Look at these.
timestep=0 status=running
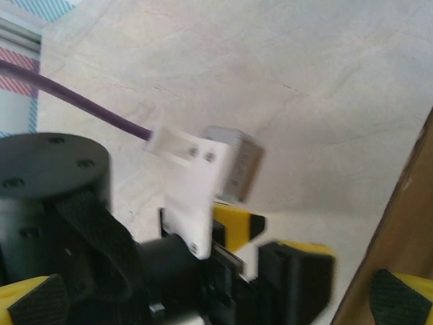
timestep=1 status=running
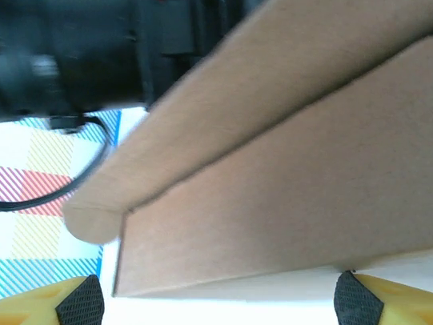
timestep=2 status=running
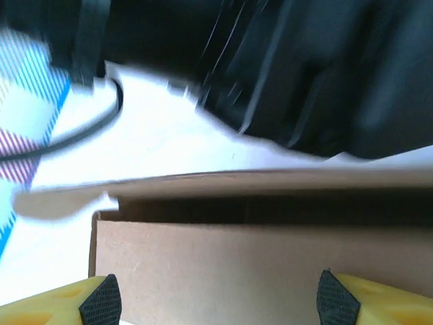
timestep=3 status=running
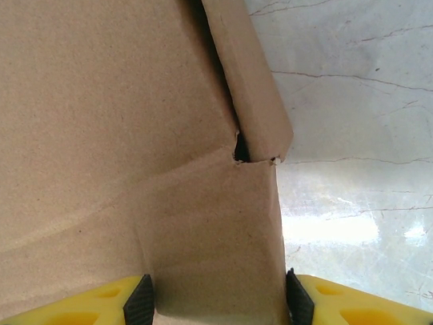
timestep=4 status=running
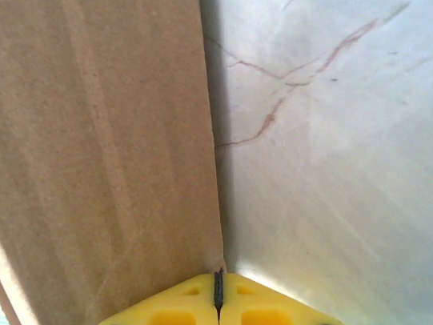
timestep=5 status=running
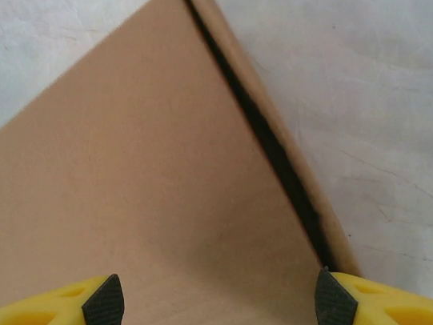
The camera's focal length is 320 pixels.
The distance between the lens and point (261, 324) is 14.1 centimeters.
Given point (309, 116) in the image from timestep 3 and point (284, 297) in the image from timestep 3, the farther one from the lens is point (309, 116) in the image from timestep 3.
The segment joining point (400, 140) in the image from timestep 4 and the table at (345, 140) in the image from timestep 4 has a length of 1.0 centimeters.
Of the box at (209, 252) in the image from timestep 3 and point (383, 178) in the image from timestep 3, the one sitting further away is point (383, 178) in the image from timestep 3.
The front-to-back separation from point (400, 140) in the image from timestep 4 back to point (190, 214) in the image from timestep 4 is 2.1 centimeters.
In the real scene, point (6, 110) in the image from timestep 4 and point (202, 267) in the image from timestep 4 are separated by 6.1 centimeters, point to point.
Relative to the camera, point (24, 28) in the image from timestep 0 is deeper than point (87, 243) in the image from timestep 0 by 51.4 centimeters.
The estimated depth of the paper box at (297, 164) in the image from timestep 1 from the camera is 9.7 centimeters.
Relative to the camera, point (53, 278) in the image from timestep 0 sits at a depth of 8.6 centimeters.
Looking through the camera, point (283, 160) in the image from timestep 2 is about 30.5 centimeters away.
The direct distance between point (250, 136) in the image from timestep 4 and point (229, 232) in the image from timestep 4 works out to 3.6 centimeters.
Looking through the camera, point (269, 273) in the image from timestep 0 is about 17.9 centimeters away.
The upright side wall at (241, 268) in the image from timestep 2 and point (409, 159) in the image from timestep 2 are 20.2 centimeters apart.
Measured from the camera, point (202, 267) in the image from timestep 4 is 8.7 centimeters away.
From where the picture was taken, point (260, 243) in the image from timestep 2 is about 10.6 centimeters away.
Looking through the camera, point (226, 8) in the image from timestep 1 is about 10.8 centimeters away.
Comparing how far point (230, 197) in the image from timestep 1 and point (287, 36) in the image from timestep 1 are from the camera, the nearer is point (287, 36) in the image from timestep 1.
